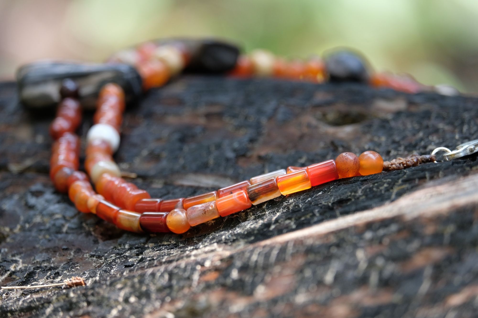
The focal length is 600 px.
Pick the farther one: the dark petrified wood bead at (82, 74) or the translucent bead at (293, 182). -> The dark petrified wood bead
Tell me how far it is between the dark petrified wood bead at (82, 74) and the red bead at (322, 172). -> Approximately 102 mm
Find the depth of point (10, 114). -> Approximately 200 mm
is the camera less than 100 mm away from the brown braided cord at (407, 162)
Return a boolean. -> False
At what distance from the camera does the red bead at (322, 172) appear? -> Approximately 135 mm
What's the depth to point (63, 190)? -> Approximately 167 mm
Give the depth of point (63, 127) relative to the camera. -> Approximately 185 mm
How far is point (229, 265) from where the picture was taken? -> Approximately 114 mm
